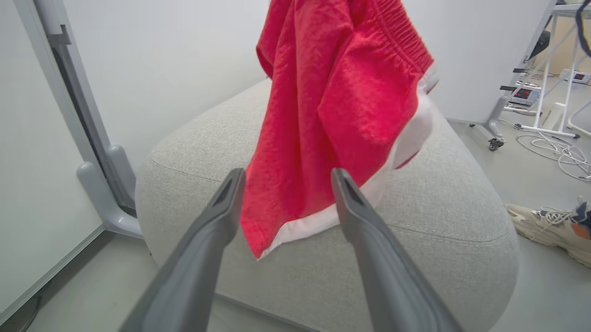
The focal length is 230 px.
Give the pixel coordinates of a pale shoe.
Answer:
(549, 226)

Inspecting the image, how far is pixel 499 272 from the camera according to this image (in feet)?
0.751

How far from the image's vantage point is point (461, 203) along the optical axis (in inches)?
10.21

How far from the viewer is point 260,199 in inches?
8.87

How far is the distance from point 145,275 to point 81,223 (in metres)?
0.184

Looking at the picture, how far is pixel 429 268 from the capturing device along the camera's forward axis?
234 mm

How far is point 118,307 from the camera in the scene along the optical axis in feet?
1.485

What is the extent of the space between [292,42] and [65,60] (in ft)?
1.624

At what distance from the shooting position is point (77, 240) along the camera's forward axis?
0.479m

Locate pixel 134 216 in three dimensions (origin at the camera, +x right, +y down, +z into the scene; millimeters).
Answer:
(-424, 154, 589)

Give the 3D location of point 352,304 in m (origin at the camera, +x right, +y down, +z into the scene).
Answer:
(0.074, 0.183, 0.279)

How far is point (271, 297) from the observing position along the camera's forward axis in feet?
1.083

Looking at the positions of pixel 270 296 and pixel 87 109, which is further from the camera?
pixel 87 109

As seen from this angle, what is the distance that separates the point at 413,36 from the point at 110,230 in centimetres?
72.2

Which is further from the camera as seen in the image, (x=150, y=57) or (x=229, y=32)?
(x=229, y=32)

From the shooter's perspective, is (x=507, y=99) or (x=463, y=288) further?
(x=507, y=99)

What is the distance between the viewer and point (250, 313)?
0.460 m

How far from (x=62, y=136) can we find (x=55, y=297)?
355 mm
